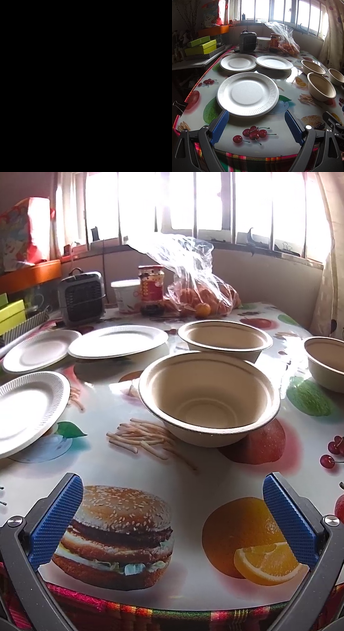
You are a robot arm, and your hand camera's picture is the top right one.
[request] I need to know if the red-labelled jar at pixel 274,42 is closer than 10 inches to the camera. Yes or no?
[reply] no
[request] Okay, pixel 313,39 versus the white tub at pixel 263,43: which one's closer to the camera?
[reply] the white tub at pixel 263,43
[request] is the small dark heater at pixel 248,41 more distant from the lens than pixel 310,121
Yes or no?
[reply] yes
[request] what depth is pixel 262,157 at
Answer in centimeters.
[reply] 10.8 centimeters
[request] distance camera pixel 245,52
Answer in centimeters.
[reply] 48.8 centimeters
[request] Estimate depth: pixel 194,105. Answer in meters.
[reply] 0.183 meters
